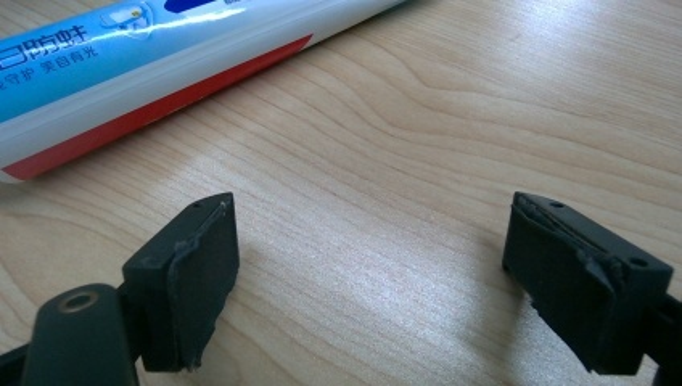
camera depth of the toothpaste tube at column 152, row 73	11 cm
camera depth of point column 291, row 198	11 cm
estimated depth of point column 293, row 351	9 cm
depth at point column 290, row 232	11 cm
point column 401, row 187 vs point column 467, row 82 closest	Point column 401, row 187
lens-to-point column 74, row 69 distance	10 cm
